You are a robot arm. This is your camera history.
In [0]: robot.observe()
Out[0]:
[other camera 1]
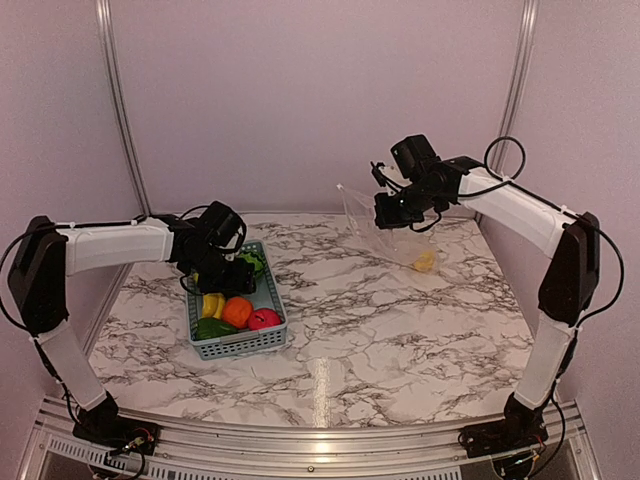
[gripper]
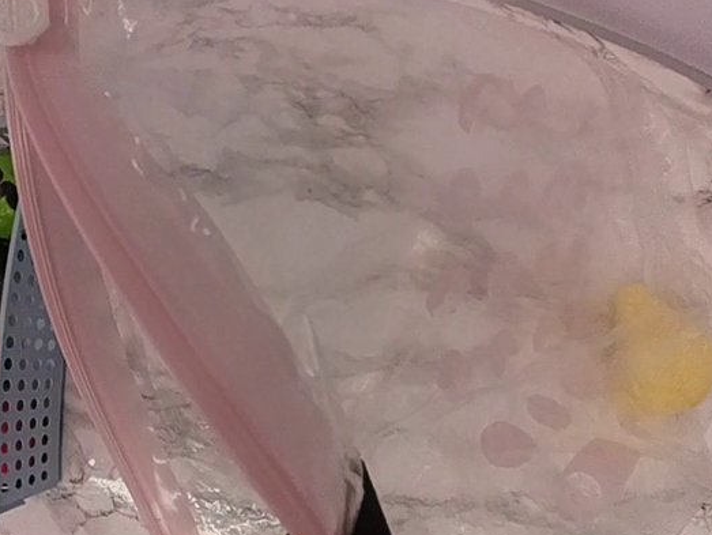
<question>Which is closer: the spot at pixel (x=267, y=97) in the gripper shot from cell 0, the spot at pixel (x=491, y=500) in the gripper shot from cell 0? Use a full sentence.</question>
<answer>I'd say the spot at pixel (x=491, y=500) in the gripper shot from cell 0.</answer>
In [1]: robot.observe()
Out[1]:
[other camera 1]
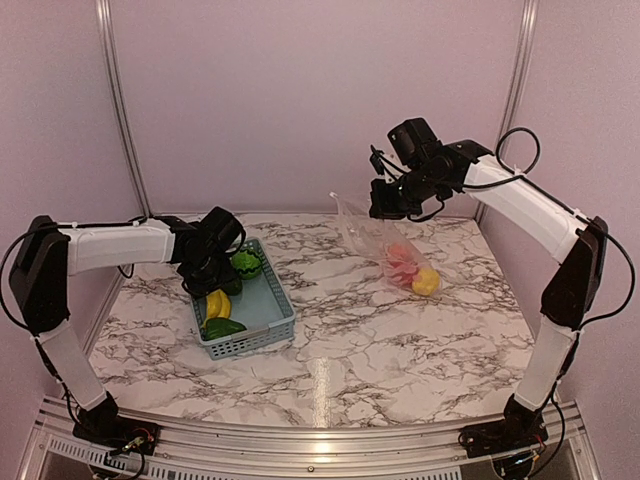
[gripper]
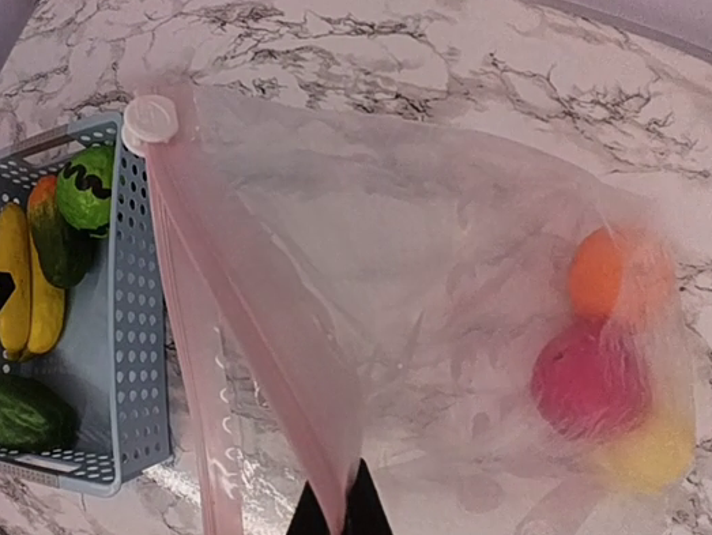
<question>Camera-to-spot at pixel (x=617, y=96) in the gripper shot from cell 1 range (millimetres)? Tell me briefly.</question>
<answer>The depth is 340 millimeters.</answer>
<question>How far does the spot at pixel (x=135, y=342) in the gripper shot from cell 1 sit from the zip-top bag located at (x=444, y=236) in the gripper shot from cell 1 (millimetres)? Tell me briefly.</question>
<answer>Straight line: 246 millimeters.</answer>
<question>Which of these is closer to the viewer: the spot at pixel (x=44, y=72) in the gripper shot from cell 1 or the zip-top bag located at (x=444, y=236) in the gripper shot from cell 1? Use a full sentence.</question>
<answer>The zip-top bag located at (x=444, y=236) in the gripper shot from cell 1 is nearer the lens.</answer>
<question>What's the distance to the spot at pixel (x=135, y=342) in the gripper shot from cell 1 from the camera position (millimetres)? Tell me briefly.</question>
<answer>That's 323 millimeters.</answer>
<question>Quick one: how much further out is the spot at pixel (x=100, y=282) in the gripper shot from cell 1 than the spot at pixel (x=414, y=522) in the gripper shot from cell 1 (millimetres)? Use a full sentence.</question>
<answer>The spot at pixel (x=100, y=282) in the gripper shot from cell 1 sits 79 millimeters further back.</answer>
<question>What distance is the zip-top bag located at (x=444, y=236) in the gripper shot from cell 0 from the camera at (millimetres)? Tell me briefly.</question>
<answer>311 millimeters or so.</answer>
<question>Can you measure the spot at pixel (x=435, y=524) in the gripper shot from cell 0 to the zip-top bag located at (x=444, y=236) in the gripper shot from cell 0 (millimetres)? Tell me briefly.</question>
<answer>Straight line: 194 millimeters.</answer>
